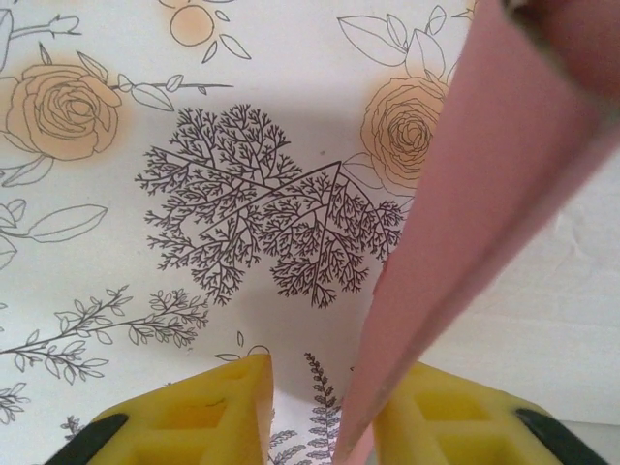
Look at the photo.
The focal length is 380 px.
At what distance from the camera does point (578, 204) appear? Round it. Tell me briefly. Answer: The z-distance from the camera to point (578, 204) is 14 centimeters.
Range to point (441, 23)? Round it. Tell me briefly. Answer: In this image, the depth of point (441, 23) is roughly 13 centimeters.
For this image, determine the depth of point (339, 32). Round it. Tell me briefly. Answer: The range from the camera to point (339, 32) is 12 centimeters.
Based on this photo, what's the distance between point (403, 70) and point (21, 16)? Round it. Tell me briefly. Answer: From point (403, 70) to point (21, 16) it is 11 centimeters.
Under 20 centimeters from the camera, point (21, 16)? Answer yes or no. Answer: Yes
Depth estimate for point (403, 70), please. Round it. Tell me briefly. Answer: Point (403, 70) has a depth from the camera of 13 centimeters.
